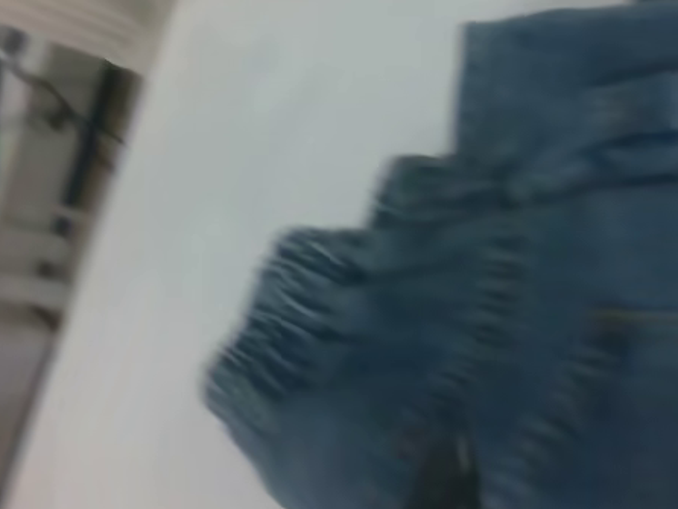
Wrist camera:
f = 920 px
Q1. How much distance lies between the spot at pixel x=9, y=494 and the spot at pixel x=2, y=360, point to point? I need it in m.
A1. About 2.181 meters.

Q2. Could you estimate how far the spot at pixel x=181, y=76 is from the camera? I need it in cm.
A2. About 68.9 centimeters.

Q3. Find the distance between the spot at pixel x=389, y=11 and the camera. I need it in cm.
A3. About 49.2 centimeters.

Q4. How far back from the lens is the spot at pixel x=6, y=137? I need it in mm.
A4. About 1494 millimeters.

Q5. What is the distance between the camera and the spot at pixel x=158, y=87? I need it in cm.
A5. About 71.9 centimeters.

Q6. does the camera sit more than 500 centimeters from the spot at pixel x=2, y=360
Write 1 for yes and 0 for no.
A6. 0

